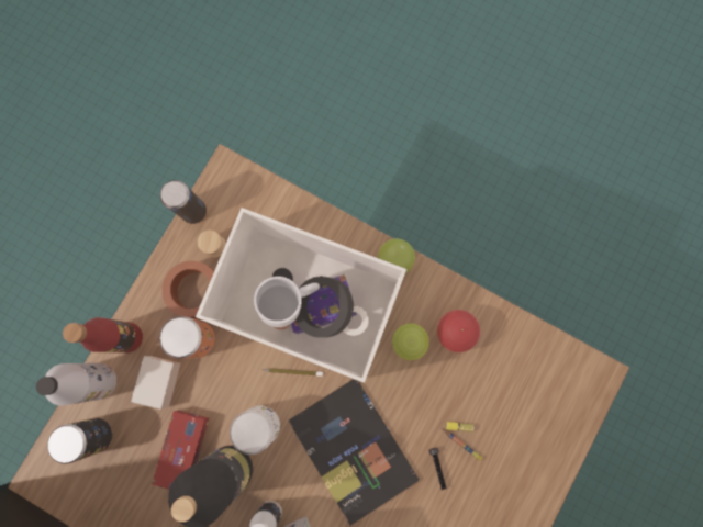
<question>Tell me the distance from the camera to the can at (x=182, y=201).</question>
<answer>Around 1.093 m.</answer>
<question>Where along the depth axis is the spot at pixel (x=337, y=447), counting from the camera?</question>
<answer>Around 1.146 m.</answer>
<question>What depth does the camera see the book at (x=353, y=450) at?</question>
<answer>Around 1.145 m.</answer>
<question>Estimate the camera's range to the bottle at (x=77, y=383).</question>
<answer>Around 1.028 m.</answer>
